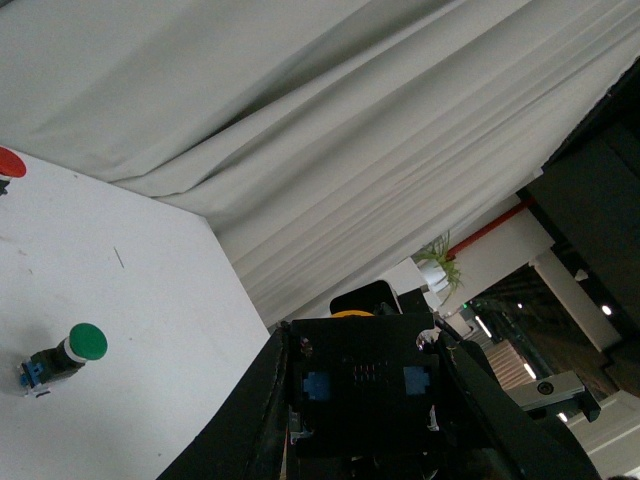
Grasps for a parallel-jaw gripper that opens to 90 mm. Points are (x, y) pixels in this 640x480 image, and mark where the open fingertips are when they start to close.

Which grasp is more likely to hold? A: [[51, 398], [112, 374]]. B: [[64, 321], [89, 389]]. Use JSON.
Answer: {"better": "B", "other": "slips"}

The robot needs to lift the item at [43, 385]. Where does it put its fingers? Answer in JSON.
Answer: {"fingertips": [[46, 330], [86, 380]]}

